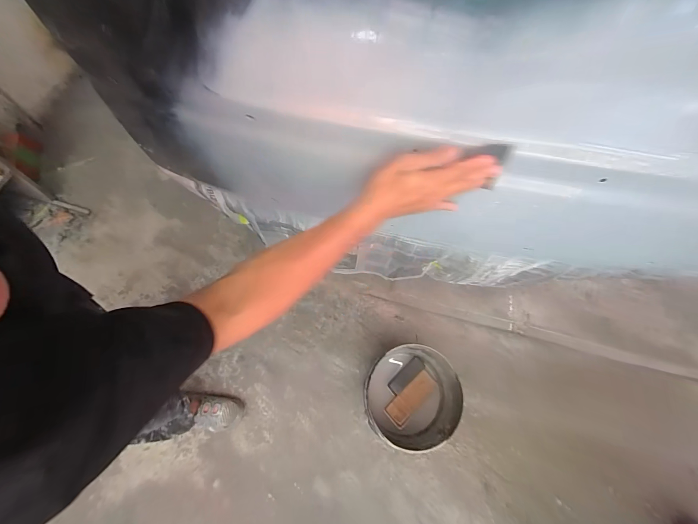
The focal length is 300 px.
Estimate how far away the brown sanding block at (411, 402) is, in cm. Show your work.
Edge pixels: (431, 376), (391, 421)
True size ≈ 22.8 cm
Size in pixels = √((431 - 391)² + (421 - 376)²) = 60 px
Distance = focal length · true size / size in pixels = 300 · 22.8 / 60 = 114.0 cm
